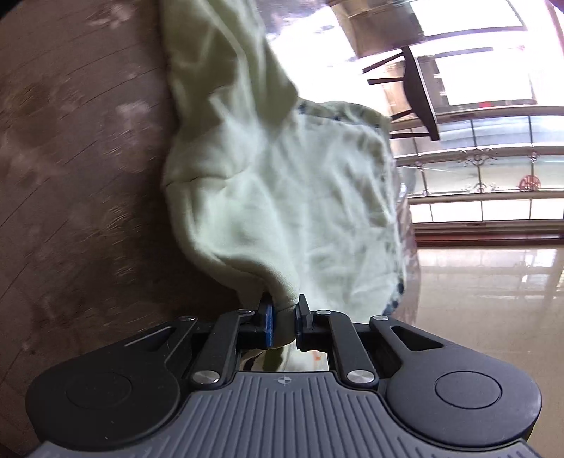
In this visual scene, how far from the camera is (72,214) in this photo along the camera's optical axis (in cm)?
13.1

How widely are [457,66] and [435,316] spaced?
2.703m

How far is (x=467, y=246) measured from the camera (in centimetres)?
224.0

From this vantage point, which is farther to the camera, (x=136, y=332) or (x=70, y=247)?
(x=136, y=332)

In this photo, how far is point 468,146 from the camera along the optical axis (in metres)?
1.816

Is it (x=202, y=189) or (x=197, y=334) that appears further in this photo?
(x=202, y=189)

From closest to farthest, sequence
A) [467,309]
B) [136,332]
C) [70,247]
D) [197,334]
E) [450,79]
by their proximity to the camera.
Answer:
[197,334]
[70,247]
[136,332]
[467,309]
[450,79]

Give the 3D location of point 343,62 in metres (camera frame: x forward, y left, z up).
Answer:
(0.482, -0.133, 0.387)

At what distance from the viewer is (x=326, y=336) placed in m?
0.093

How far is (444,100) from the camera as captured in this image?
7.117ft

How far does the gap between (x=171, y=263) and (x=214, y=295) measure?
0.045 m

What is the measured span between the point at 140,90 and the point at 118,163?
2.52 inches

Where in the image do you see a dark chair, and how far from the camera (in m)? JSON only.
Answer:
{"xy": [416, 92], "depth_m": 0.969}

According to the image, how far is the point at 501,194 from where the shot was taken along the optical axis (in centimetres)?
181.1

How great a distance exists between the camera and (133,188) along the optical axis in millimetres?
165

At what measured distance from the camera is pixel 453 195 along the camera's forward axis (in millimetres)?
2158

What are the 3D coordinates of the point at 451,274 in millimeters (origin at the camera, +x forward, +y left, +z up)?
(2121, -1590, -357)

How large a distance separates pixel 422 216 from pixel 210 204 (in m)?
2.856

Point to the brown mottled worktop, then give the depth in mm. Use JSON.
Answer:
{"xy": [78, 169], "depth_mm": 133}

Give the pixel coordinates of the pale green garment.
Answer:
(282, 183)
